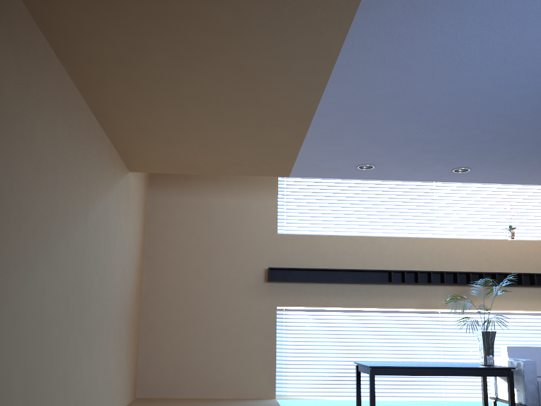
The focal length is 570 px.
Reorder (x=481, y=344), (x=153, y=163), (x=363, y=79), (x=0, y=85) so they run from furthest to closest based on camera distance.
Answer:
(x=481, y=344)
(x=153, y=163)
(x=363, y=79)
(x=0, y=85)

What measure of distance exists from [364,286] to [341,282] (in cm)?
42

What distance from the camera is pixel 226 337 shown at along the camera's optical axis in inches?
341

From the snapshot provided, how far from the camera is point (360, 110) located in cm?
524

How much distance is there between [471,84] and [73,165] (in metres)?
3.36

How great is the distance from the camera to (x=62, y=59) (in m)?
4.31

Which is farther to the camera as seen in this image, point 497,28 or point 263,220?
point 263,220

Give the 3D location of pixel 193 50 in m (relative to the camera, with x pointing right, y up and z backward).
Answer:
(-0.56, 1.11, -4.14)

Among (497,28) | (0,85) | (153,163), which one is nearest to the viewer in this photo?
(0,85)

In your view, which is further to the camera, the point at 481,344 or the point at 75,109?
the point at 481,344

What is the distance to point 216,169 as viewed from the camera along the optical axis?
724 centimetres

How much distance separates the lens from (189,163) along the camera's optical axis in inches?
275

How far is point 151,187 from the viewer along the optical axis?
9.07 meters

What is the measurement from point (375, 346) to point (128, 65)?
6.46 m

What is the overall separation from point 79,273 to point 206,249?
3.96 metres

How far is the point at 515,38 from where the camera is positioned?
392 centimetres

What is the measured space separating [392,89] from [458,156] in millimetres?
2162

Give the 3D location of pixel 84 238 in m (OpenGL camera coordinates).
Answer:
(-1.71, -0.32, -5.17)

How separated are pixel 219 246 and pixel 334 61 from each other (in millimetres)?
5154

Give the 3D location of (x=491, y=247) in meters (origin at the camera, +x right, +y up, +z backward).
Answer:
(3.61, -0.72, -9.28)

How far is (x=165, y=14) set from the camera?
368 cm

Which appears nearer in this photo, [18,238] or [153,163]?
[18,238]

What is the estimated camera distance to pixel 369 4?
3542 millimetres
